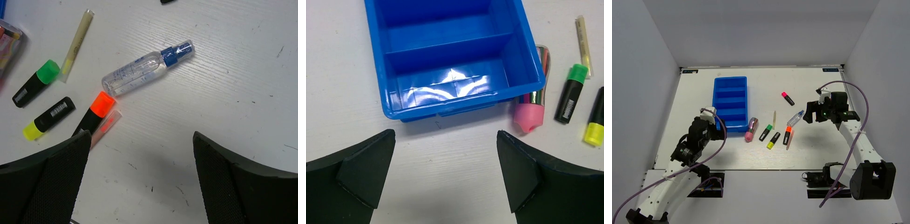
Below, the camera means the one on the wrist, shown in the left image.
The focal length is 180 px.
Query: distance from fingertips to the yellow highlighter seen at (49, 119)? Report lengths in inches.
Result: 8.6in.
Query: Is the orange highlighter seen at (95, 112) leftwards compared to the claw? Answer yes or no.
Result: Yes.
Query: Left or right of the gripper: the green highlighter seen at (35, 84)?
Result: Left.
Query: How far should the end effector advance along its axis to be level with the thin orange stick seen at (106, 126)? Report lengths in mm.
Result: 84mm.
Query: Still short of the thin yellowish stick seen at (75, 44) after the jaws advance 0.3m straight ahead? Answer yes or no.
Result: No.
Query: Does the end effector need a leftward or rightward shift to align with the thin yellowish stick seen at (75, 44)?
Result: Left.
